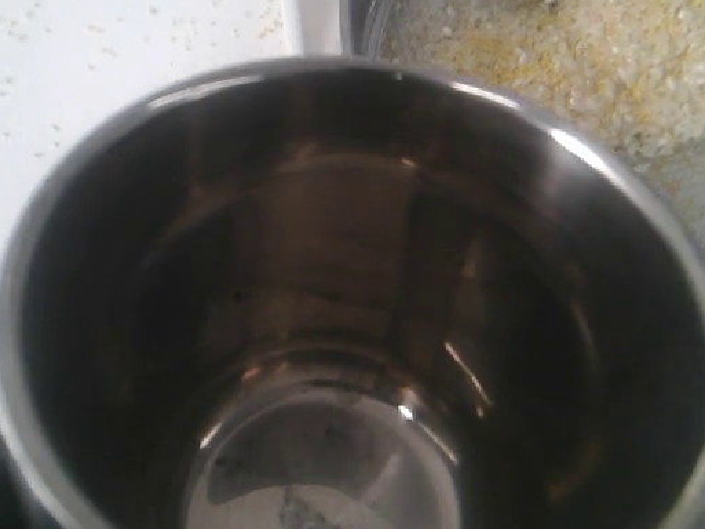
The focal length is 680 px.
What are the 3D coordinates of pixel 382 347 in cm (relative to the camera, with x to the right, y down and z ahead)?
(0.6, 1.7, 14.4)

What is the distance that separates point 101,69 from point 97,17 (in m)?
0.024

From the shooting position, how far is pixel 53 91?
0.840ft

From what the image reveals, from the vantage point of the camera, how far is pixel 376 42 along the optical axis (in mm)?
258

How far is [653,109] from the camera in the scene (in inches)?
9.54

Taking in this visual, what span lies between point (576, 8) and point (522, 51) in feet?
0.096

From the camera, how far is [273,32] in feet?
0.871

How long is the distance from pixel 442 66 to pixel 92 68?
5.37 inches

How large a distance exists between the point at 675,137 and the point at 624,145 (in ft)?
0.060

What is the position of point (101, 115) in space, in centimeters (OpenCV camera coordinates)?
(-9.7, -5.7, 25.4)

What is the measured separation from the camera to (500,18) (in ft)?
0.860

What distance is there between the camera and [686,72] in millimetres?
243

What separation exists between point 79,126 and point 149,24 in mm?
51

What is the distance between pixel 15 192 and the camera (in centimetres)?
24.6

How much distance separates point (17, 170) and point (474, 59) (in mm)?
175

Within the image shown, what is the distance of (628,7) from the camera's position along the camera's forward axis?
250 mm

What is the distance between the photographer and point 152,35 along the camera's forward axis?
10.36 inches

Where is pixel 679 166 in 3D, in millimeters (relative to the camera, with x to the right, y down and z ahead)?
(115, -35, 244)
